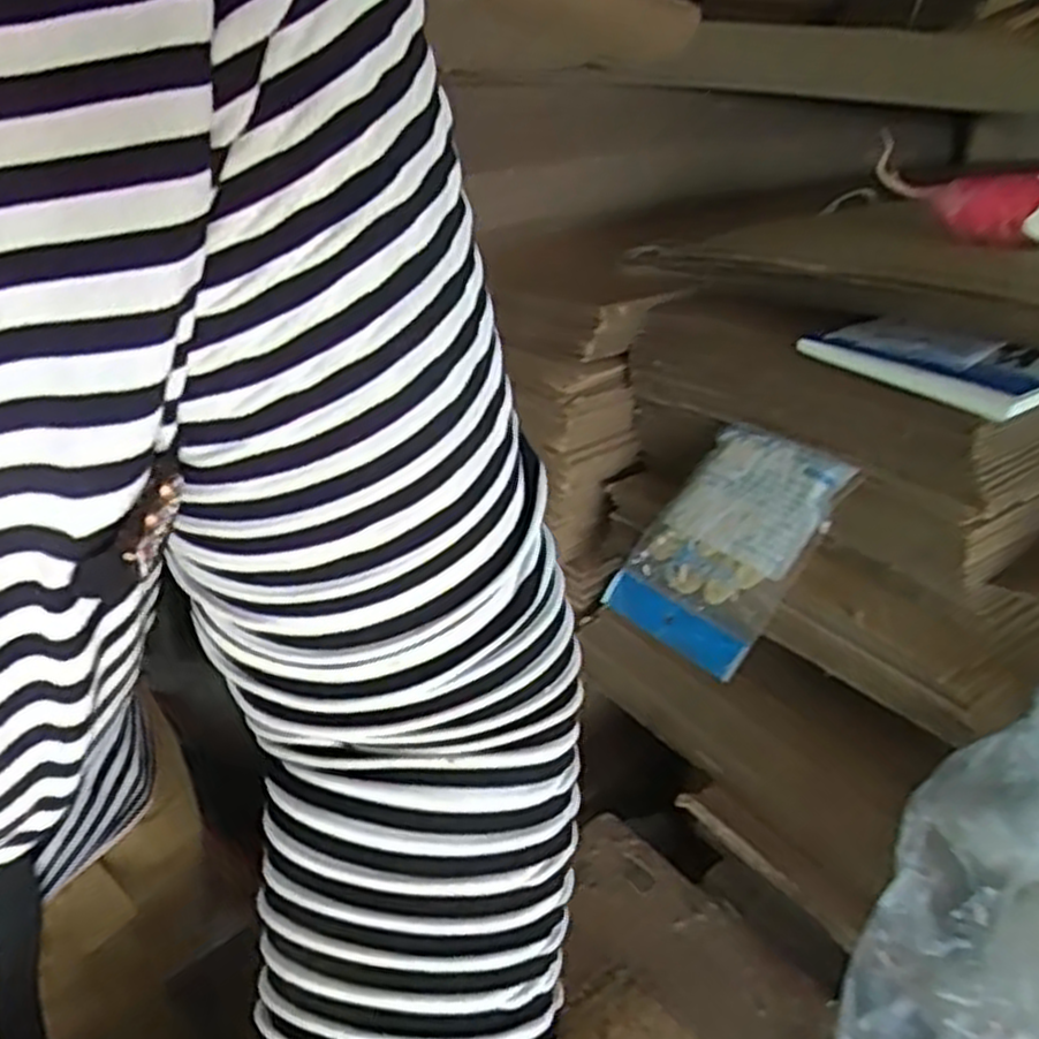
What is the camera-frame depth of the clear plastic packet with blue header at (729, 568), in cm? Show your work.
Edges: (794, 442), (661, 644)
True span across the line of sight ≈ 18.6 cm
Span in pixels = sqrt((794 - 661)^2 + (644 - 442)^2) = 242 px
Focal length ≈ 920 px
Depth = focal length * true span / span in pixels = 920 * 18.6 / 242 = 70.7 cm
